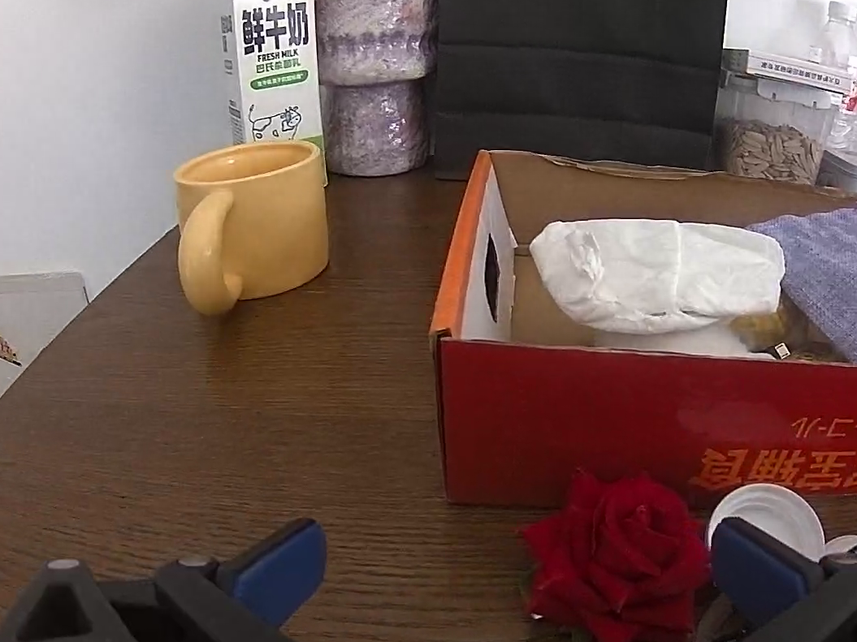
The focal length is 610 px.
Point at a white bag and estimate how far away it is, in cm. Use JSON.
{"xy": [625, 277], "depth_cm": 24.2}
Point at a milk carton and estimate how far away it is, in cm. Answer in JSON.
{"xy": [268, 32], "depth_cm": 40.8}
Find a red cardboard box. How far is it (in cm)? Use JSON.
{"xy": [534, 405], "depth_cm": 18.4}
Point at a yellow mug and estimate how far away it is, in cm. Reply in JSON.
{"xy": [249, 204], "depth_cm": 30.1}
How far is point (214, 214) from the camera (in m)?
0.277
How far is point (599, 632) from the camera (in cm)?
15.9
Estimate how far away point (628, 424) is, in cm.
18.8
